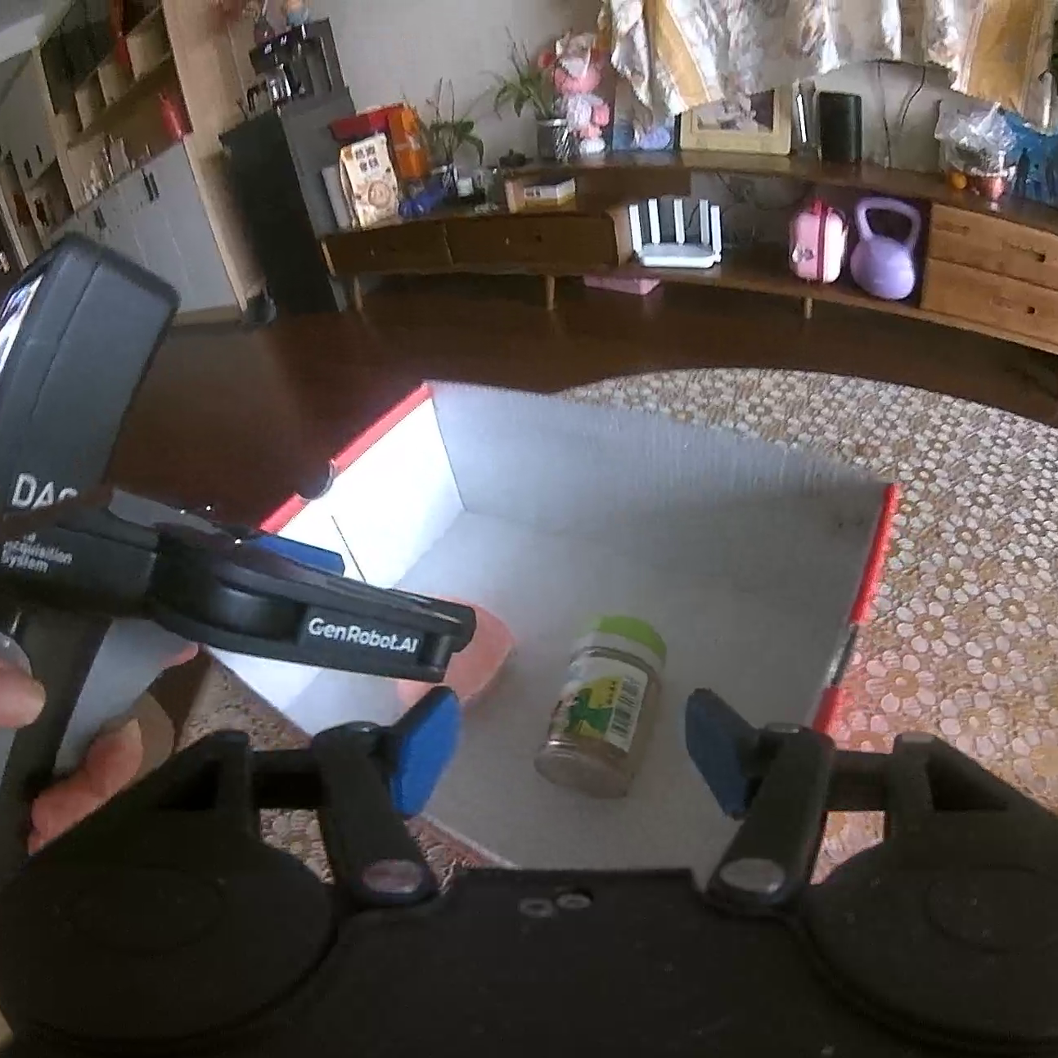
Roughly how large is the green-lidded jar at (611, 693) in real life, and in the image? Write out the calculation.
Real span ≈ 8.6 cm
Endpoints: (578, 789), (638, 618)
Span in pixels = √((638 − 578)² + (789 − 618)²) = 181 px
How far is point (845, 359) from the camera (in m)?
1.442
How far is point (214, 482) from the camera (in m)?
1.502
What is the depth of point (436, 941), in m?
0.047
